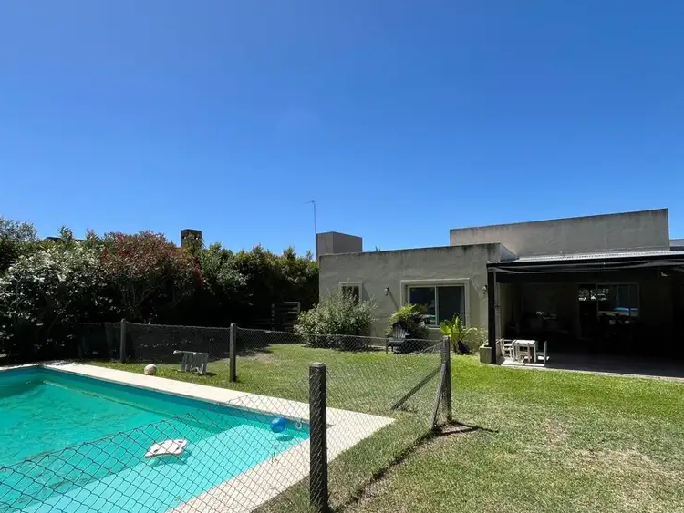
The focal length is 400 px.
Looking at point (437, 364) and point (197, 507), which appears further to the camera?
point (437, 364)

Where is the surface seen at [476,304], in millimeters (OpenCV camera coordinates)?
(4838, 1789, 13871)

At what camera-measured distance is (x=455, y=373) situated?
9.79 meters

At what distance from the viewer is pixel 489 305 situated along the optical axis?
37.1 ft

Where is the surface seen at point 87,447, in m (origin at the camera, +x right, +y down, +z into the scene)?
(-4.33, 3.32, 7.00)

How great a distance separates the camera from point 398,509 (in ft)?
11.4

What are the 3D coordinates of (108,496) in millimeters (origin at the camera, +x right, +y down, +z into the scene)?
(-2967, 3097, 5169)

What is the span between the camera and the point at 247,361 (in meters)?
12.5

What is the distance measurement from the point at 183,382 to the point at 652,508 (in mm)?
9071

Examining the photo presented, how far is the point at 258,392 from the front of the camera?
8.39 metres

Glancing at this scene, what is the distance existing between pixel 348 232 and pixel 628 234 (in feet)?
44.6

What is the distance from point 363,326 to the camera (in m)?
15.5

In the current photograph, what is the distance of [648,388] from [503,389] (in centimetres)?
298

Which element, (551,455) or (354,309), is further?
(354,309)

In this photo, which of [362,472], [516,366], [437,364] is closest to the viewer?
[362,472]

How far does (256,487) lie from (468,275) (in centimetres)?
1147

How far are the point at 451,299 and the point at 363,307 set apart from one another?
3.43 meters

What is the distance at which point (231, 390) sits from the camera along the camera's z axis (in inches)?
342

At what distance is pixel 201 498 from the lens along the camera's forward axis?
3998 millimetres

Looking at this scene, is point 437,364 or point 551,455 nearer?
point 551,455

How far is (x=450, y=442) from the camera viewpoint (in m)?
5.12

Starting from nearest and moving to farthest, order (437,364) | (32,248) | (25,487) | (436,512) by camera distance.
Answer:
(436,512), (25,487), (437,364), (32,248)

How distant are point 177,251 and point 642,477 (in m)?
15.3
